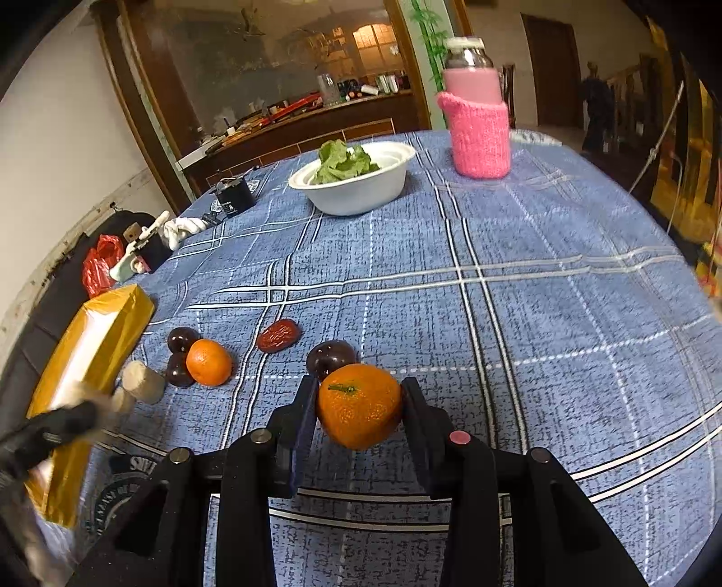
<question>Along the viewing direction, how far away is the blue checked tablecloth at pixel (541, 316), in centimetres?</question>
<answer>14.8 cm</answer>
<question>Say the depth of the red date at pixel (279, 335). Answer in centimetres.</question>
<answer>18.0 cm</answer>
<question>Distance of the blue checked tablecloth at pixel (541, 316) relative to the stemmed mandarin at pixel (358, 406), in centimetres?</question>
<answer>13.2 cm</answer>
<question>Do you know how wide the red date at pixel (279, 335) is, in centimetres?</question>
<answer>1.9 cm</answer>
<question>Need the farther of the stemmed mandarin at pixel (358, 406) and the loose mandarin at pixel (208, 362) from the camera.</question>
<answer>the loose mandarin</answer>
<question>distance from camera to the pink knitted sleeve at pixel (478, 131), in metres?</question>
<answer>0.245 m</answer>
